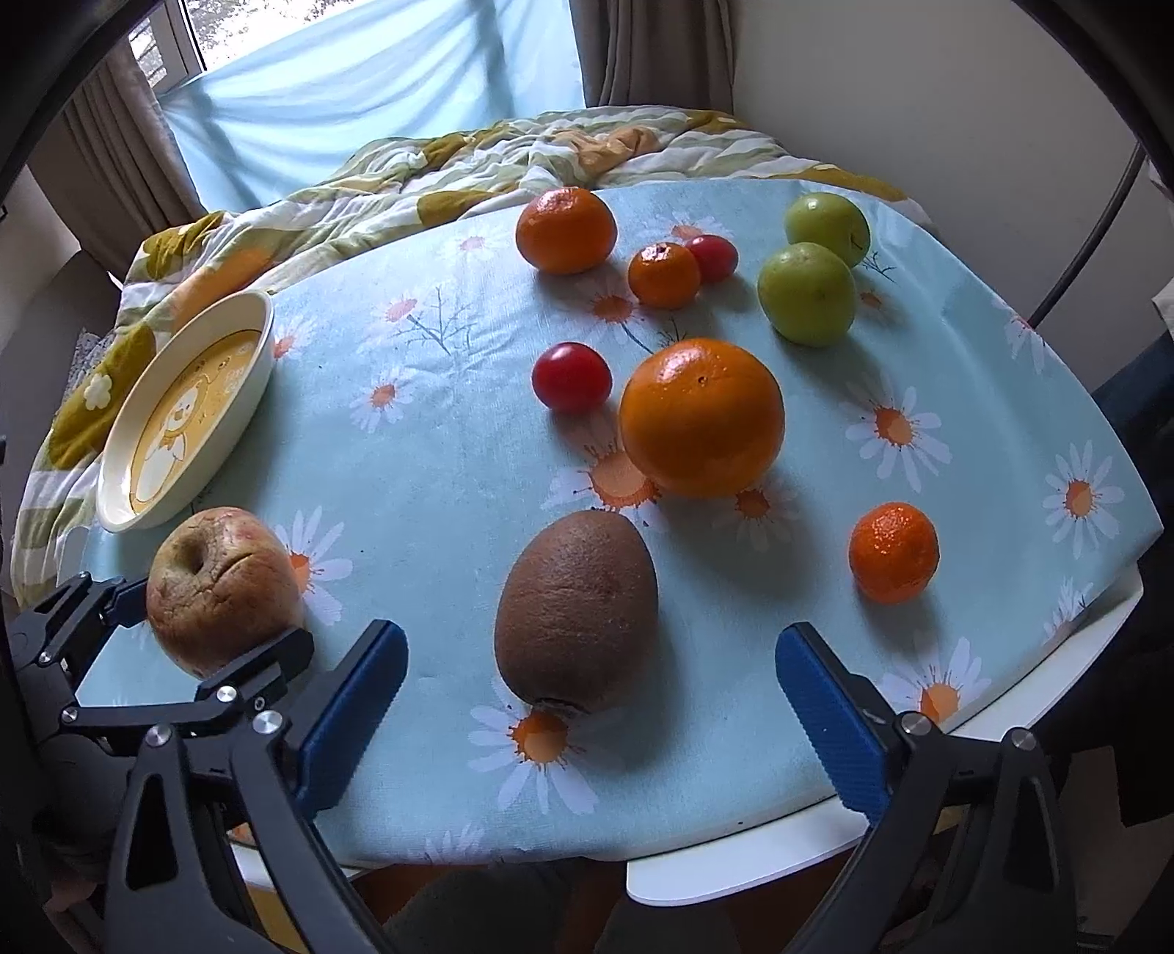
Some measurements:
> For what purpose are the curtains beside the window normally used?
Blocking light and providing privacy
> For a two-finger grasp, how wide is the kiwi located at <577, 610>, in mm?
about 47 millimetres
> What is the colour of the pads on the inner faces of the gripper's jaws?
Blue
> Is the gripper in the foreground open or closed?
Open
